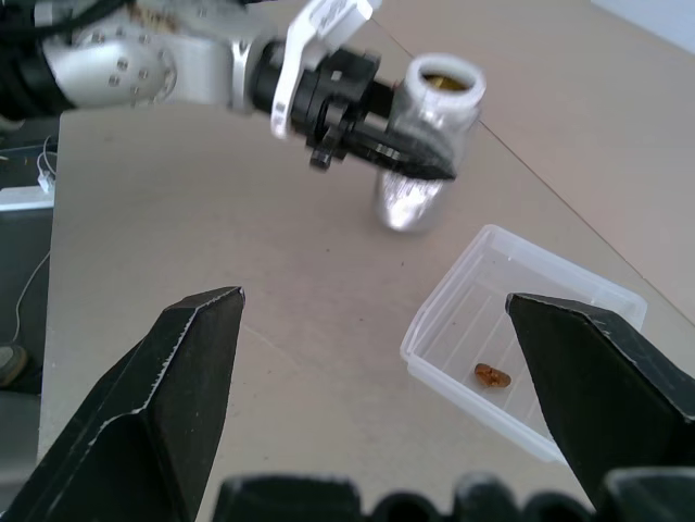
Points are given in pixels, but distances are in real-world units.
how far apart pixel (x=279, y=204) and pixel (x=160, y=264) 0.100 m
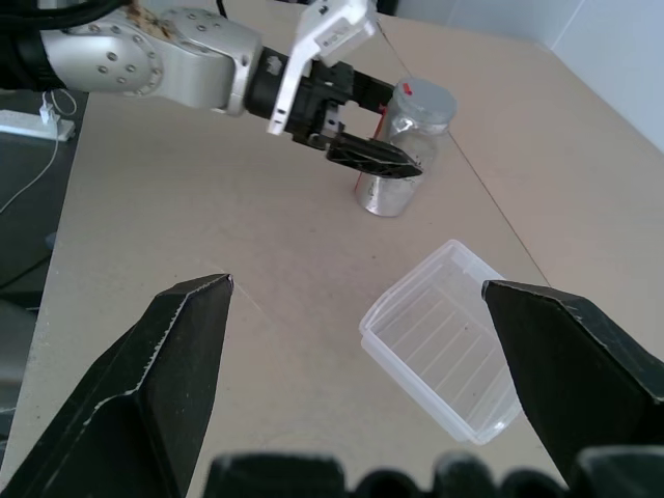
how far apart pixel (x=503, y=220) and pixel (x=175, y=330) 0.416 m
